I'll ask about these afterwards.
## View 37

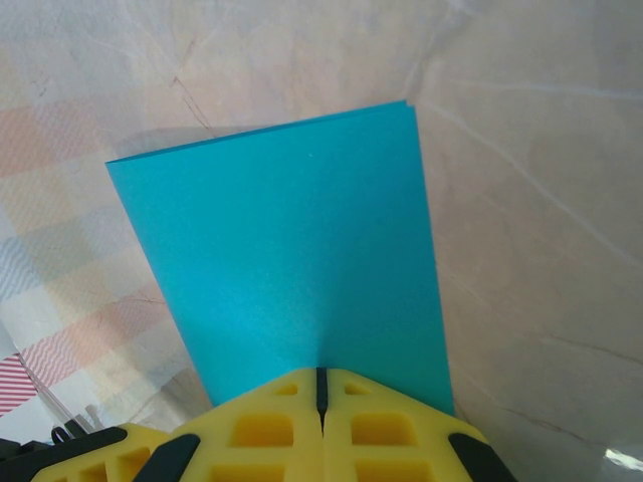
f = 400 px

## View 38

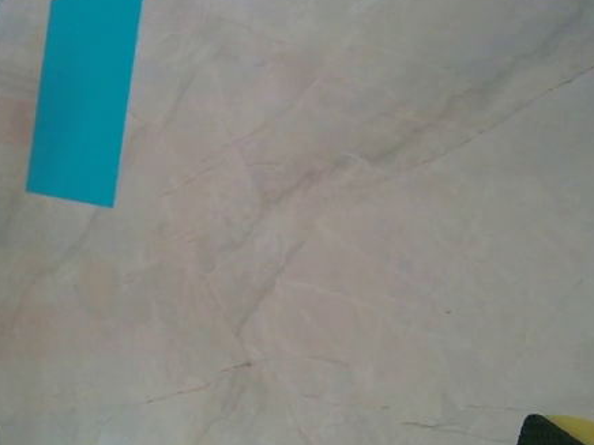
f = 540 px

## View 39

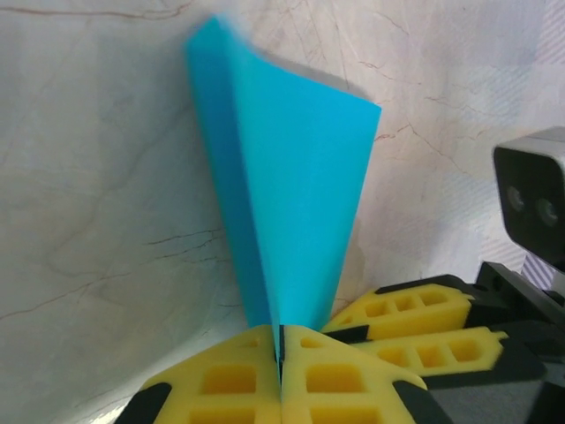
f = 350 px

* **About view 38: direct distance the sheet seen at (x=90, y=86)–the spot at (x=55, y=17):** 130mm
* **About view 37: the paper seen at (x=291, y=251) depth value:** 82mm
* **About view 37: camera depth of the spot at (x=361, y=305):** 76mm
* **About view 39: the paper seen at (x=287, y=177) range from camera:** 102mm
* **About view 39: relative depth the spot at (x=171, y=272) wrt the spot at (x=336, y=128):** -26mm
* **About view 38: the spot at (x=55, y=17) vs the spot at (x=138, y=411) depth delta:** 169mm
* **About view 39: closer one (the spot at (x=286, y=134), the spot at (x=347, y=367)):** the spot at (x=347, y=367)
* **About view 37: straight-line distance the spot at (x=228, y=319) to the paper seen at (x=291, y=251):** 40mm
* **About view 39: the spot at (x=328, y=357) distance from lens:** 71mm
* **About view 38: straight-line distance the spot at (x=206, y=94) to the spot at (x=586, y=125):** 205mm
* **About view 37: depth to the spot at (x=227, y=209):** 88mm
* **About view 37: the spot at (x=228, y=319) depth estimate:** 111mm
